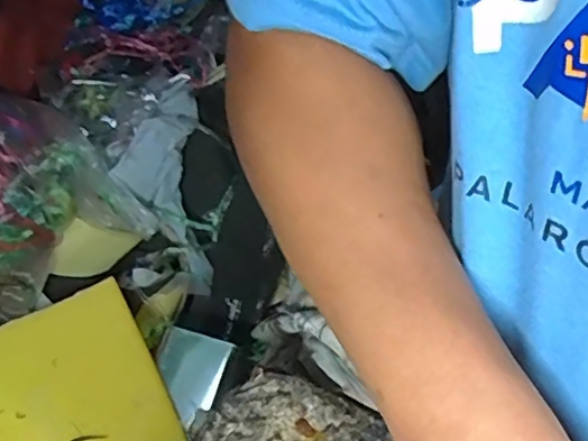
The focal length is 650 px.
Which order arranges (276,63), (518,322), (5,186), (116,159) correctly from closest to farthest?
(518,322), (276,63), (5,186), (116,159)

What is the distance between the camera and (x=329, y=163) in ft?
0.874

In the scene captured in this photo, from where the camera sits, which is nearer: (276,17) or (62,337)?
(276,17)

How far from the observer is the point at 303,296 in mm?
454

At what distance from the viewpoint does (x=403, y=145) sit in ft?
0.916

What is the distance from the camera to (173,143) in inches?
34.16

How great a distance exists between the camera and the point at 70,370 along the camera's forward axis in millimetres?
746

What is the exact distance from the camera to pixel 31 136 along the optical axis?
2.480 ft

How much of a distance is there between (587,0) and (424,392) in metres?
0.137

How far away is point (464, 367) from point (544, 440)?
3.6 centimetres

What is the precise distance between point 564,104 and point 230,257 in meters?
0.702

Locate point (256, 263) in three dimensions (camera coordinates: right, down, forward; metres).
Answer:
(-0.051, 0.060, 0.891)

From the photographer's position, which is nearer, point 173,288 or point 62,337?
point 62,337

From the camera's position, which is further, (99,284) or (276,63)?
(99,284)

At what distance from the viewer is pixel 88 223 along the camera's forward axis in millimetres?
824

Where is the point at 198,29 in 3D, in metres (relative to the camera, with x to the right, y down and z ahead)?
(-0.136, -0.269, 0.947)

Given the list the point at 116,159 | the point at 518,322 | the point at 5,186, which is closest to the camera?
the point at 518,322

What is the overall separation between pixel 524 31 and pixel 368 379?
5.39 inches

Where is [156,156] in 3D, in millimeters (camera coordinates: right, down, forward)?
(-178, -81, 856)

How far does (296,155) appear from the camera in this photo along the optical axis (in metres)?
0.275

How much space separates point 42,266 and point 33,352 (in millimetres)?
136

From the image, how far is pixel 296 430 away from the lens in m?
0.372

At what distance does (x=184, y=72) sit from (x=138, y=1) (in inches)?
4.18
